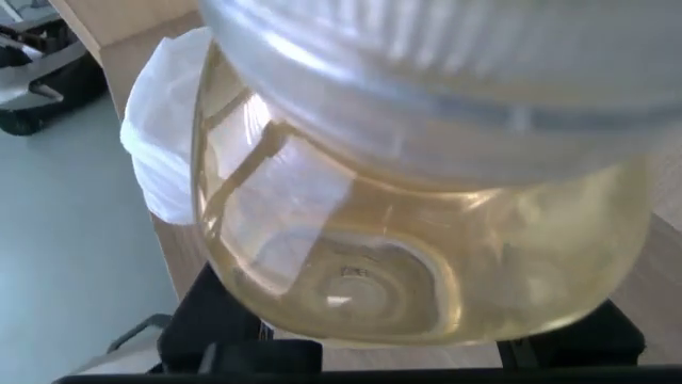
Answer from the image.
(1) Give the depth of the spot at (43,159) relative to the camera.
Solution: 1.50 m
(2) Quick one: depth of the spot at (33,143)?
Solution: 1.56 m
(3) Give the depth of the spot at (59,260) relative to the camera.
Solution: 1.24 m
(4) Looking at this photo, is the spot at (162,292) or the spot at (100,123) farther from where the picture was taken?
Solution: The spot at (100,123)
